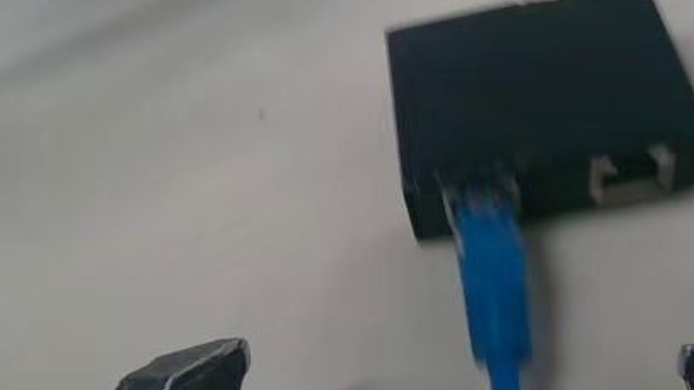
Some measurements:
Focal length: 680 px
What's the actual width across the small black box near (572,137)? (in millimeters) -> 54 mm
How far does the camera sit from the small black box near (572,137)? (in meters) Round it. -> 0.12 m
